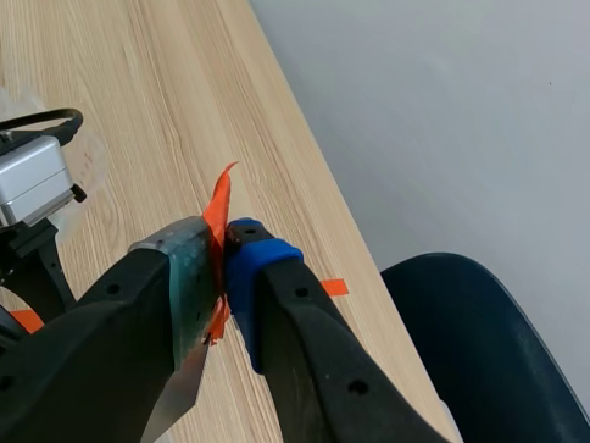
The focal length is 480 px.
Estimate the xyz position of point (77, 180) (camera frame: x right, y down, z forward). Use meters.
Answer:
(-0.210, -0.040, 0.449)

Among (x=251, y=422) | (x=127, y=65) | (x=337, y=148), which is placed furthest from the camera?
(x=337, y=148)

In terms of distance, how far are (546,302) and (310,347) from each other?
1.403 metres

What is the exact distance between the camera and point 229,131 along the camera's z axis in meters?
0.605

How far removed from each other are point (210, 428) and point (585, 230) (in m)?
1.043

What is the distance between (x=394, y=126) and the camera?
102.0 cm

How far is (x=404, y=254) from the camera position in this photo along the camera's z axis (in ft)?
4.172

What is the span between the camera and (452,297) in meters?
0.584

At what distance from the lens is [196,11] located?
2.371ft

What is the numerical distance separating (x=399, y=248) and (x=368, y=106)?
41.8 centimetres

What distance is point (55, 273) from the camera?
266mm

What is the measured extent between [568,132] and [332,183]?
587 millimetres

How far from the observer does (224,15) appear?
0.758m

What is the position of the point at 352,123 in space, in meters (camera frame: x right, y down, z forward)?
(0.123, -0.208, 1.032)

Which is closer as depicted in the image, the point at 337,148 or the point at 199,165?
the point at 199,165

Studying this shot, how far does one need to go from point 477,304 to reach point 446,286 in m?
0.040

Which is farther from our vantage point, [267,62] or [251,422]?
[267,62]

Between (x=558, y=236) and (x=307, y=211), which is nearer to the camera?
(x=307, y=211)

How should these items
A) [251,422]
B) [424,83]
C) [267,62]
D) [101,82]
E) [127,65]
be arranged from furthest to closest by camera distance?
[424,83] → [267,62] → [127,65] → [101,82] → [251,422]

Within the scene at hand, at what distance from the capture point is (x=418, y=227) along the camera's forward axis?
1.198 meters

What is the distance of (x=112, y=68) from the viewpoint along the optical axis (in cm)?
56.1

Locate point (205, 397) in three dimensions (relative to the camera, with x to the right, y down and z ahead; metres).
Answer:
(-0.076, 0.148, 0.396)

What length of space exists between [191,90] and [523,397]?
21.16 inches
